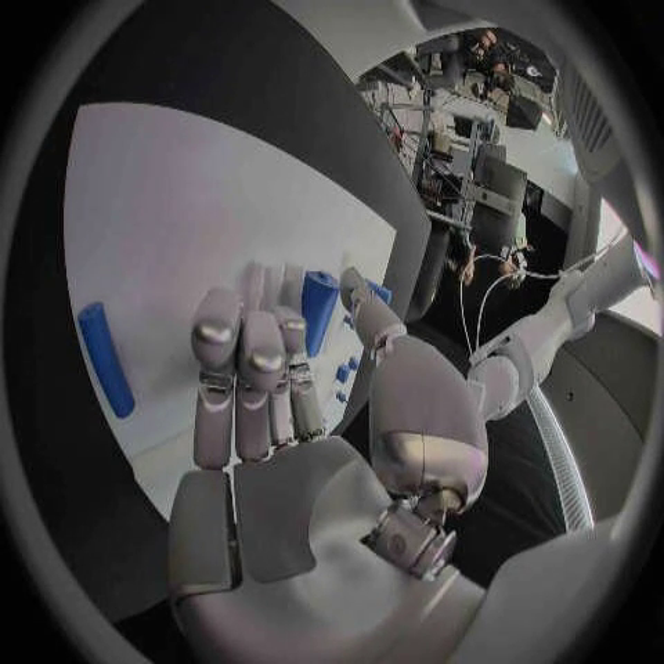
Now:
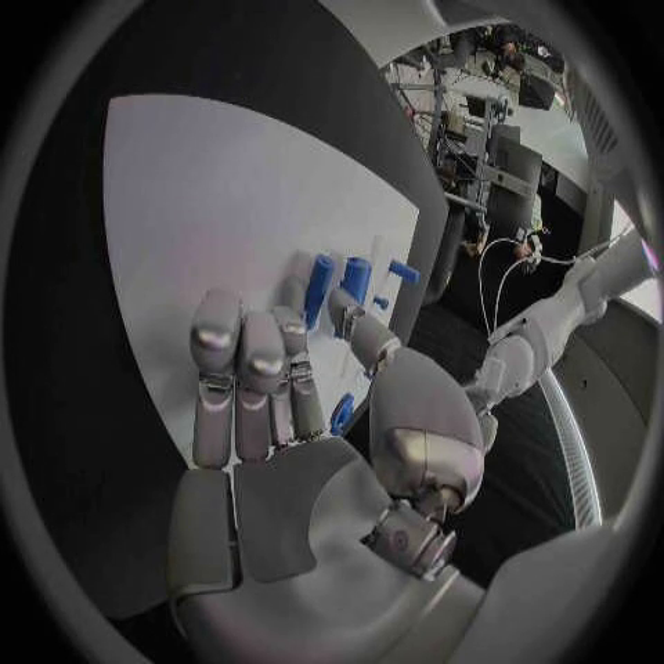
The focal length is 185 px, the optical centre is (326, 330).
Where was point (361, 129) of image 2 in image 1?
[327, 141]
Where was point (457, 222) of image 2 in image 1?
[442, 240]
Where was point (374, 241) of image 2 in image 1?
[343, 259]
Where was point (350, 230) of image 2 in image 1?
[314, 249]
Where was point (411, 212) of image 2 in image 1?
[388, 230]
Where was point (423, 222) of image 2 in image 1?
[403, 240]
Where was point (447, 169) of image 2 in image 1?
[432, 188]
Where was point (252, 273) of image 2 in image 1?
[199, 297]
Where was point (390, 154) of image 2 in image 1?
[363, 169]
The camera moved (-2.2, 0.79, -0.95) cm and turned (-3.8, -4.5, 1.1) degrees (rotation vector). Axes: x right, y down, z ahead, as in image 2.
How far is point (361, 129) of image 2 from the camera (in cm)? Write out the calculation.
Match in image 1: (327, 141)
Lens distortion: too large to triangulate
Estimated depth ≈ 11.9 cm
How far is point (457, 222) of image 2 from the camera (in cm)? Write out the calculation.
Match in image 1: (442, 240)
Lens distortion: too large to triangulate
Estimated depth ≈ 106.2 cm
